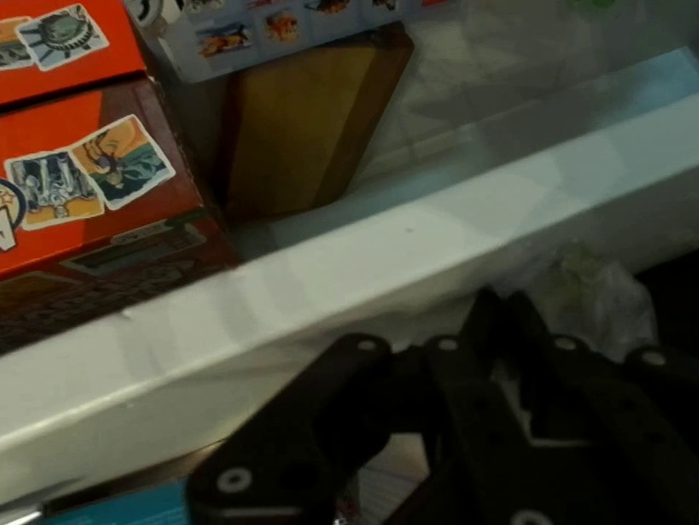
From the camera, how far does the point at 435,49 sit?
18.44 inches

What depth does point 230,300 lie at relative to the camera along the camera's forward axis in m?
0.128

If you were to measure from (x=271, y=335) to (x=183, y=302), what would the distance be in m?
0.022

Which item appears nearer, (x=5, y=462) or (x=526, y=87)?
(x=5, y=462)

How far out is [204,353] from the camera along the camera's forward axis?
0.405 feet

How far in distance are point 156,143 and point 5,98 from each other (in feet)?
0.247

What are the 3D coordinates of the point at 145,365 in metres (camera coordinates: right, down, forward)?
(-0.045, 0.023, 0.123)

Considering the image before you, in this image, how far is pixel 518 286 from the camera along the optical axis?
0.522 ft

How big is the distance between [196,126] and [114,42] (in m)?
0.127

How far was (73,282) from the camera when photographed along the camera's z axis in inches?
13.48

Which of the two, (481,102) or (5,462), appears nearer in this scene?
(5,462)

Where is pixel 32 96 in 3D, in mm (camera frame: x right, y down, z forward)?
(-165, -87, 296)

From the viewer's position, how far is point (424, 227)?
13.2 centimetres

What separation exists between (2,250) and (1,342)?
12.6 cm

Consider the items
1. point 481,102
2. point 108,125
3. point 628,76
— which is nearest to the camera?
point 108,125

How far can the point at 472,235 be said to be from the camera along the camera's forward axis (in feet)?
0.427

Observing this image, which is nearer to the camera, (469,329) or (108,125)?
(469,329)

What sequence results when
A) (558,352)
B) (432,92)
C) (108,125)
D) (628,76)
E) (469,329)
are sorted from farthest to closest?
(628,76)
(432,92)
(108,125)
(469,329)
(558,352)

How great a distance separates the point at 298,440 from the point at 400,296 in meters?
0.050

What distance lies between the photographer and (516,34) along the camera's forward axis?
0.485 m

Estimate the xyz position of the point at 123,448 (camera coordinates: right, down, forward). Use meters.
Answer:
(-0.064, 0.053, 0.158)

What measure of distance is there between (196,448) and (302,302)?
0.101m

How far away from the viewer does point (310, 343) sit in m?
0.138
